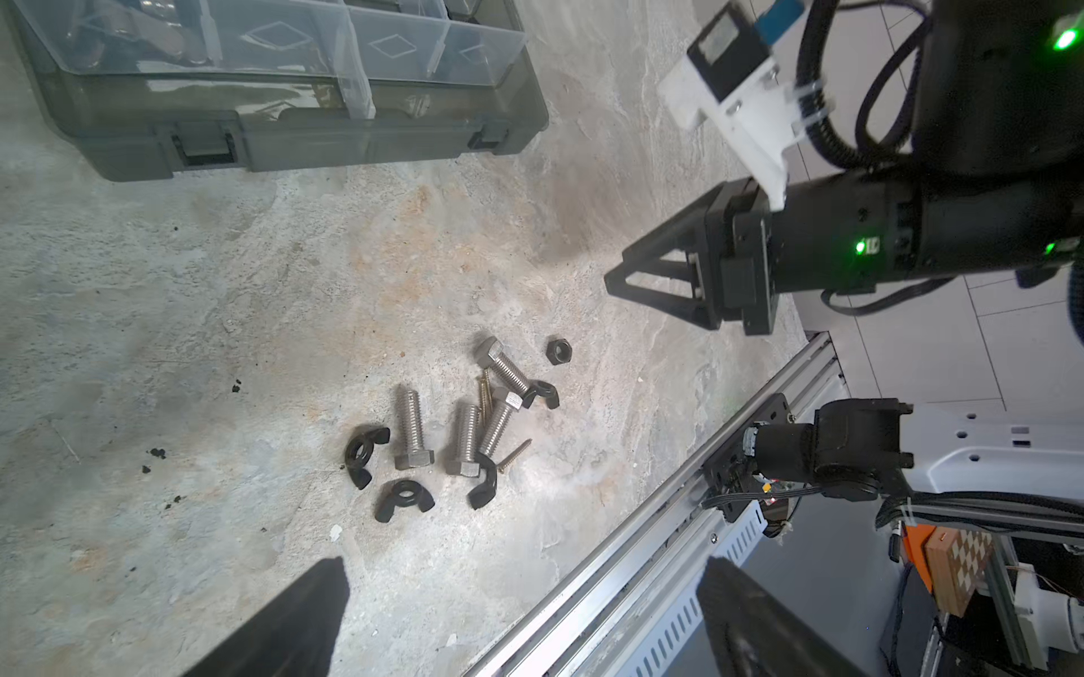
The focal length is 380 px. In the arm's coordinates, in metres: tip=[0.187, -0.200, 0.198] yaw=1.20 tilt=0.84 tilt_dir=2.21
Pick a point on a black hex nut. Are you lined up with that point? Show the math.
Black hex nut: pixel (559, 350)
Where the gripper would land if lowered vertically: (372, 499)
Error right in the image: about 0.155 m
Error up in the image: about 0.115 m
Image right, in the arm's axes = (cos(yaw), sin(yaw)) = (cos(1.20), sin(1.20)) = (0.362, 0.932)
Image up, in the arm's axes = (-sin(yaw), cos(yaw)) = (-0.932, 0.362)
Move = error right * image right + error up * image up = 0.155 * (0.362, 0.932) + 0.115 * (-0.932, 0.362) = (-0.051, 0.186) m
Target = tip + move = (0.187, -0.200) + (-0.051, 0.186) = (0.136, -0.014) m
Distance to move = sqrt((-0.051)^2 + 0.186^2) = 0.193 m
Lined up (within 0.02 m)? 0.193 >= 0.02, so no
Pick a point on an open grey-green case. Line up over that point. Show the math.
Open grey-green case: pixel (281, 140)
Where the gripper would land if lowered vertically: (372, 499)
Error right in the image: about -0.074 m
Error up in the image: about 0.199 m
Image right, in the arm's axes = (cos(yaw), sin(yaw)) = (cos(1.20), sin(1.20)) = (0.362, 0.932)
Image up, in the arm's axes = (-sin(yaw), cos(yaw)) = (-0.932, 0.362)
Move = error right * image right + error up * image up = -0.074 * (0.362, 0.932) + 0.199 * (-0.932, 0.362) = (-0.212, 0.003) m
Target = tip + move = (0.187, -0.200) + (-0.212, 0.003) = (-0.025, -0.197) m
Distance to move = sqrt((-0.212)^2 + 0.003^2) = 0.212 m
Lined up to begin with (within 0.02 m)? 0.212 >= 0.02, so no
